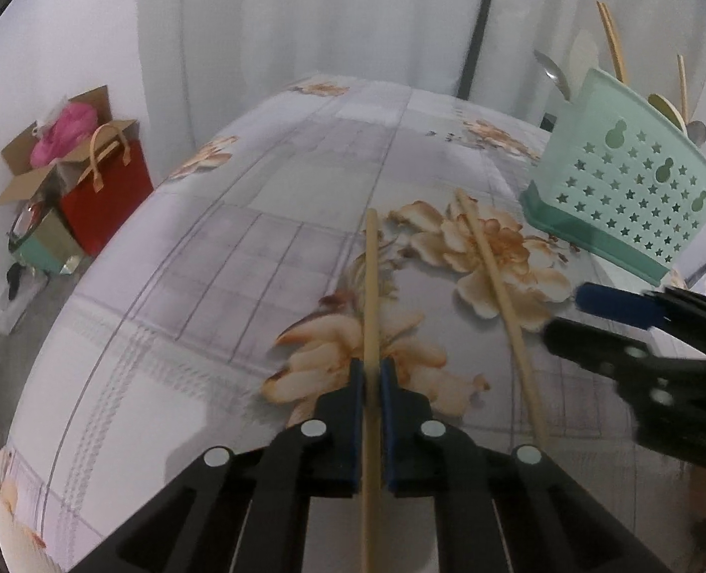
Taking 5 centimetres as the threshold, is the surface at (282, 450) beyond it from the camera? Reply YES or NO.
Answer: YES.
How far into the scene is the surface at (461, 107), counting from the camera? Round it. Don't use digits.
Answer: Forty-four centimetres.
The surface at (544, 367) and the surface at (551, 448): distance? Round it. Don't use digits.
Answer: Five centimetres.
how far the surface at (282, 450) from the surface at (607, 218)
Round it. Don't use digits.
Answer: Twenty-eight centimetres.
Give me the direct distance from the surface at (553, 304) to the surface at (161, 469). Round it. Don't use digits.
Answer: Twenty-three centimetres.
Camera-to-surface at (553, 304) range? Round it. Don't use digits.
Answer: Seventeen centimetres.
